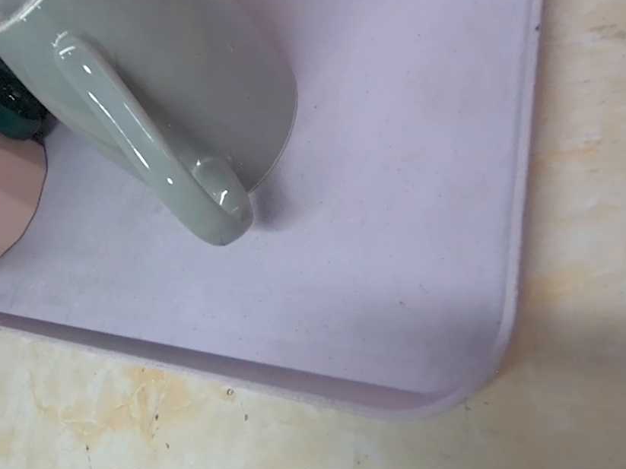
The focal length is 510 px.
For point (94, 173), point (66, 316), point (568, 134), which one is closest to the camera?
point (568, 134)

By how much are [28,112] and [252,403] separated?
22.1cm

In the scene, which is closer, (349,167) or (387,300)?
(387,300)

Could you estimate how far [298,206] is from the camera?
0.210m

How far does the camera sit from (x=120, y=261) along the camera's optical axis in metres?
0.254

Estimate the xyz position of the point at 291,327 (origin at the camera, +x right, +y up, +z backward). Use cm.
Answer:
(-0.9, -3.3, -19.3)

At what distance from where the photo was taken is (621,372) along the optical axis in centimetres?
14.3

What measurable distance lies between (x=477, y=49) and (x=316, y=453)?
0.148m

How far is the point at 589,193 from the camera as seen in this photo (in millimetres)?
162

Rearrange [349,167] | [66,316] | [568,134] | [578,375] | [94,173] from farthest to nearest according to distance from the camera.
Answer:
1. [94,173]
2. [66,316]
3. [349,167]
4. [568,134]
5. [578,375]

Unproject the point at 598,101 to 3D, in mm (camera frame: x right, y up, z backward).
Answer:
(90, 39, -170)

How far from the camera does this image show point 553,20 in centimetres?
18.7

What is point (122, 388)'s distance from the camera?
0.751 feet

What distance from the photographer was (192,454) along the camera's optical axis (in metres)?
0.200

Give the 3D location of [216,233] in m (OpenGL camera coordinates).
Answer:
(-0.036, 0.000, -0.183)

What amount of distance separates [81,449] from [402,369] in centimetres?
15.9

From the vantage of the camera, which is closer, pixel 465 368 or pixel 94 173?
pixel 465 368

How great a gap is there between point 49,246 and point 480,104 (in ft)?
0.793

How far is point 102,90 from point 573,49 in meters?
0.156

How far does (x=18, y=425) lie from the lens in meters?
0.257

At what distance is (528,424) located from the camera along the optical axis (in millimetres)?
149

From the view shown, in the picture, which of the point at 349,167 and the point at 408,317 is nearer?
the point at 408,317
